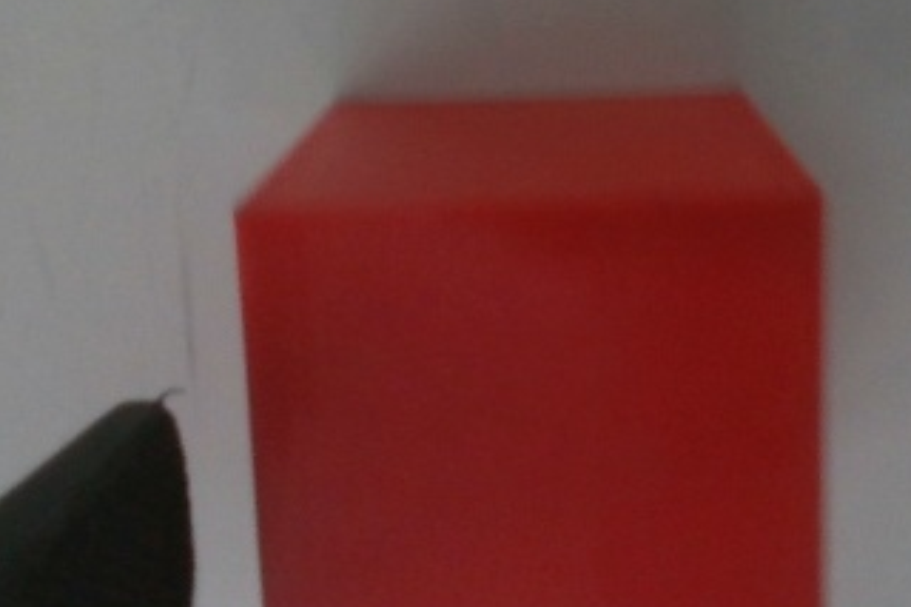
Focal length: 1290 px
what move, relative to the hand itself, reaches the red cube at 528,380
Answer: 6 millimetres left, then 9 millimetres up, then 0 millimetres back.
